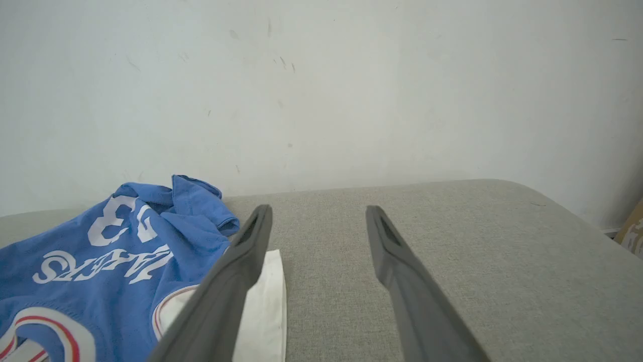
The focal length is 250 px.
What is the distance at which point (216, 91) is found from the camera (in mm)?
473

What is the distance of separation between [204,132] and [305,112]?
212 millimetres

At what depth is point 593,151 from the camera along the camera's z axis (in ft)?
1.767

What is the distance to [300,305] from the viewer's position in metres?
0.222

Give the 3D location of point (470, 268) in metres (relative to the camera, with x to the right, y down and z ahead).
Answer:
(0.153, 0.090, 0.250)

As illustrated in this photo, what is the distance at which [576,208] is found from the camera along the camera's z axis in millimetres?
619

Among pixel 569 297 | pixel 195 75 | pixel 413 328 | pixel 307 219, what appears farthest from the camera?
pixel 195 75

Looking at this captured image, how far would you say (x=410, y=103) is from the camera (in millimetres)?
488

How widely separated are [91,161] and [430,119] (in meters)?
0.736

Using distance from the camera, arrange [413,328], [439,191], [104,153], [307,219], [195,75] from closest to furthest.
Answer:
1. [413,328]
2. [307,219]
3. [439,191]
4. [195,75]
5. [104,153]

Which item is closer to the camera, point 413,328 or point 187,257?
point 413,328

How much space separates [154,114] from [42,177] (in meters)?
0.350

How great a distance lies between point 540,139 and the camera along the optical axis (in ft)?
1.722

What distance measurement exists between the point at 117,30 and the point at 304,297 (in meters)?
0.536

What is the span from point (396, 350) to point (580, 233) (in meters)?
0.297

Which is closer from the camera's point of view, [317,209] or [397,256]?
[397,256]

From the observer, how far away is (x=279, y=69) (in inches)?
17.95

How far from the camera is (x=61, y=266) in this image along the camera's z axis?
0.274 meters

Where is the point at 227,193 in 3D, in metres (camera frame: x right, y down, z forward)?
(-0.215, 0.033, 0.584)

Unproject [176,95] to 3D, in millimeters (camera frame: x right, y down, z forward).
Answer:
(-276, -162, 476)

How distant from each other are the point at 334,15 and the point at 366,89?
0.443 ft

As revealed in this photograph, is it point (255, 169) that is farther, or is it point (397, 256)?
point (255, 169)

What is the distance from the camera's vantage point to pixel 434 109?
49.4 cm
